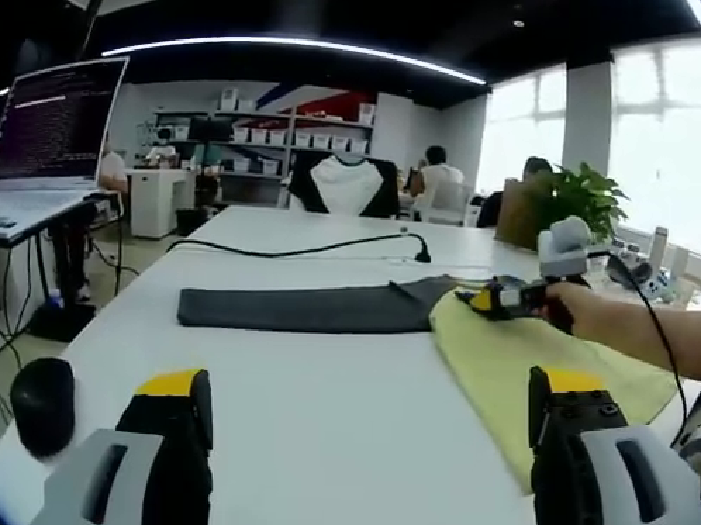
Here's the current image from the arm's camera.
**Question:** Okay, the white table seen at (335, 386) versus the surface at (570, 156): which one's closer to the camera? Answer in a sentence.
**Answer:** The white table seen at (335, 386) and the surface at (570, 156) differ in depth, and the closer of them is the white table seen at (335, 386).

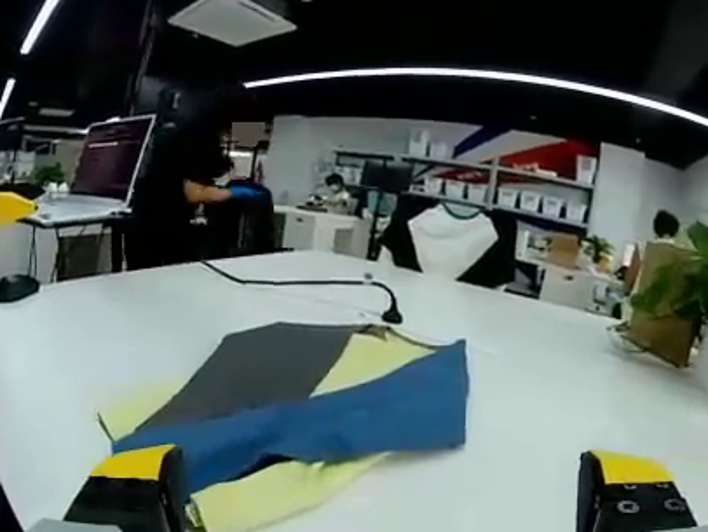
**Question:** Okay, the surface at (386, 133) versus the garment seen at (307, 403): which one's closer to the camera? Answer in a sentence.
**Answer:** The surface at (386, 133) and the garment seen at (307, 403) differ in depth, and the closer of them is the garment seen at (307, 403).

